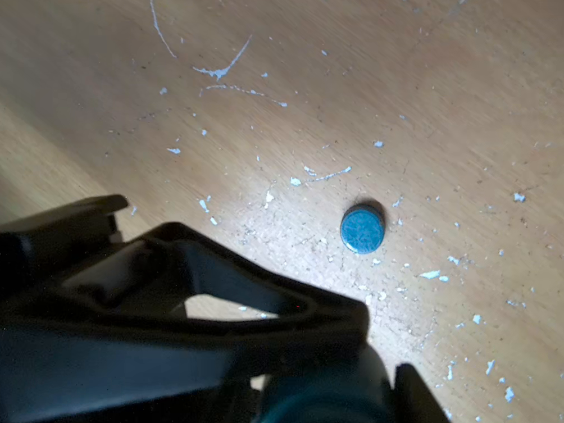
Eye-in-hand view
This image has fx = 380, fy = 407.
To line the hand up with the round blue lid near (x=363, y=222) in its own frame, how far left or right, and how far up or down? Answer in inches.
To line the gripper up with the round blue lid near (x=363, y=222) in its own frame, it should move 1.4 inches right and 2.6 inches down.

